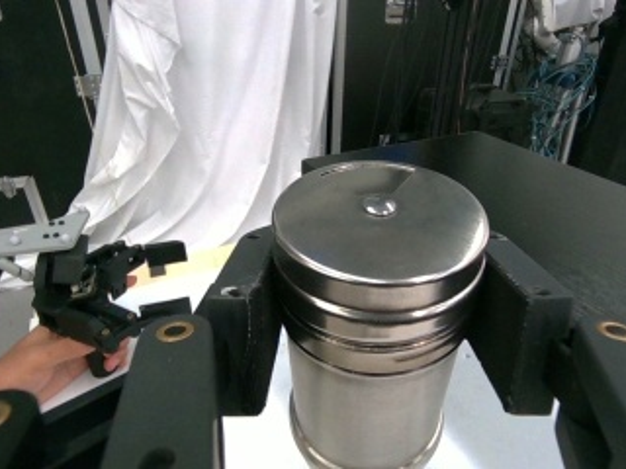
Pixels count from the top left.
Question: The spot at pixel [235, 116] vs the black tabletop at [601, 235], which is nearer the lens?
Answer: the black tabletop at [601, 235]

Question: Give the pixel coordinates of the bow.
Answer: not in this picture

